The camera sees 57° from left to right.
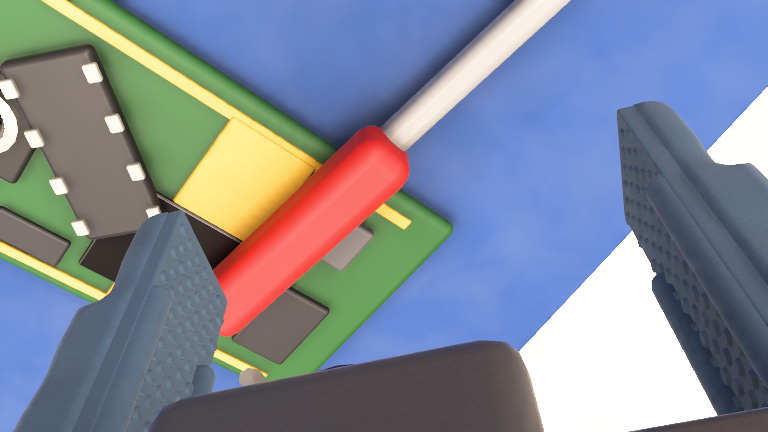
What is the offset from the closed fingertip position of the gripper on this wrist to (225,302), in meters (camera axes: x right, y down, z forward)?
(-0.043, 0.022, 0.011)

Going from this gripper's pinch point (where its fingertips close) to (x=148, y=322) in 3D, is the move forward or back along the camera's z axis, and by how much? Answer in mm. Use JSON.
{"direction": "back", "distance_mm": 33}

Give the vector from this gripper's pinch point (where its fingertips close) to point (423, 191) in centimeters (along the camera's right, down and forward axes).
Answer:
(1.4, -1.1, 18.4)

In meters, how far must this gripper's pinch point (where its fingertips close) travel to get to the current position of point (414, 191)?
0.184

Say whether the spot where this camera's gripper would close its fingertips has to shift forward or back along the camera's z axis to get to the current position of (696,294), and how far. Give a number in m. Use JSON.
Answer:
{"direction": "back", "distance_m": 0.042}

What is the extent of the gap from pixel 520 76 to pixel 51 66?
0.197 metres

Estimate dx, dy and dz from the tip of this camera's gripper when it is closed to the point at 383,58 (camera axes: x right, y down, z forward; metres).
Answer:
(-0.005, -0.067, 0.146)

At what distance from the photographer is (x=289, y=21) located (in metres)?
0.295

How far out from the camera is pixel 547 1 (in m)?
0.273

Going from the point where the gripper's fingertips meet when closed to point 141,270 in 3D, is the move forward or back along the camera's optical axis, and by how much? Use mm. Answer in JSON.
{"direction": "back", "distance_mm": 20}

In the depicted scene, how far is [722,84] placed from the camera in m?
0.314

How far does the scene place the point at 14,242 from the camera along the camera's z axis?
1.109ft

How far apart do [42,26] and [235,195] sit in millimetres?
105

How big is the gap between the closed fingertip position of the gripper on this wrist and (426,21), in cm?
16.0

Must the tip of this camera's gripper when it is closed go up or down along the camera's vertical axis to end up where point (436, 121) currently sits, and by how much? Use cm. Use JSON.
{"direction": "up", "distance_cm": 3.9}

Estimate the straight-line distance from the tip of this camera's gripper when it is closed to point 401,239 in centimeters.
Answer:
18.8

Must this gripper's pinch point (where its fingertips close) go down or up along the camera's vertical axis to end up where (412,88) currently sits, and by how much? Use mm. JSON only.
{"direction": "up", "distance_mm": 56}

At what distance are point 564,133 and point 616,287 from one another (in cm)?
10.9

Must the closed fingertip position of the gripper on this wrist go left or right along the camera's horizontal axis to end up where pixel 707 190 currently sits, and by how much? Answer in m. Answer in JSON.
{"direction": "right", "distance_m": 0.047}

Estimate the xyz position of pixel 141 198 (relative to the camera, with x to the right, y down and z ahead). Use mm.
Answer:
(-110, -8, 321)
